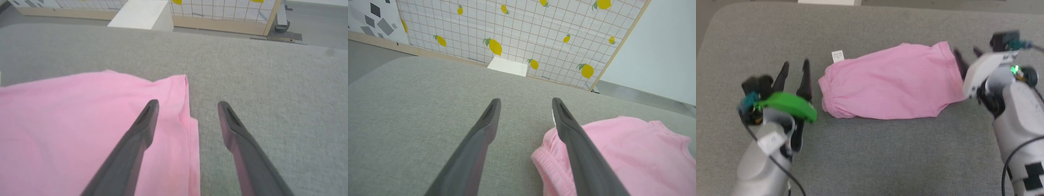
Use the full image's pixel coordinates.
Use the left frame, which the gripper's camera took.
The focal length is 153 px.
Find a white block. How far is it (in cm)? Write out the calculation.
Position in the image: (142, 14)
Endpoints: (118, 11), (171, 16)
Apparent size = √((171 − 118)² + (16 − 11)²) = 53 px
Physical size ≈ 25.1 cm
Depth = focal length × physical size / apparent size = 153 × 25.1 / 53 = 72.5 cm
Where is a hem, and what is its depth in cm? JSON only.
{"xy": [187, 103], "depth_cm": 17.1}
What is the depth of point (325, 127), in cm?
14.9
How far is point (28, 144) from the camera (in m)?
0.154
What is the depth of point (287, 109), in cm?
16.3
